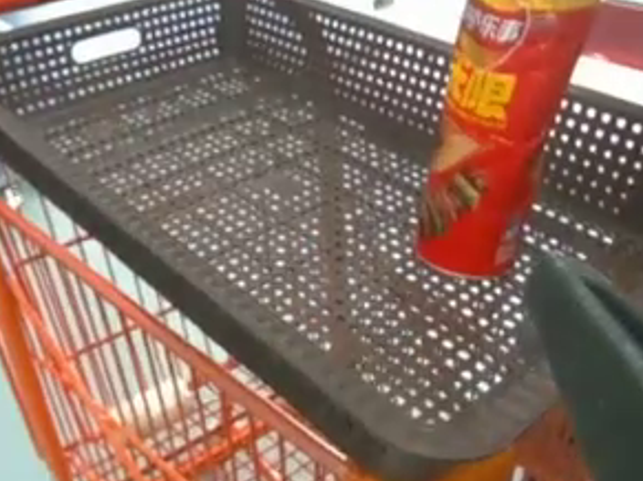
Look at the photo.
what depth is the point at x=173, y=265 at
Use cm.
35.5 cm.
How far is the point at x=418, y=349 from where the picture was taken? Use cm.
42.9 cm.
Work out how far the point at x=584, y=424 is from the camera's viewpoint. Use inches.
4.6 in.
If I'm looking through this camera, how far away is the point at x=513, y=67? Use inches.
15.4 in.
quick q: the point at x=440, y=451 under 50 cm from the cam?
Yes.
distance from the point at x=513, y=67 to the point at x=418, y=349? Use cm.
15.8 cm.
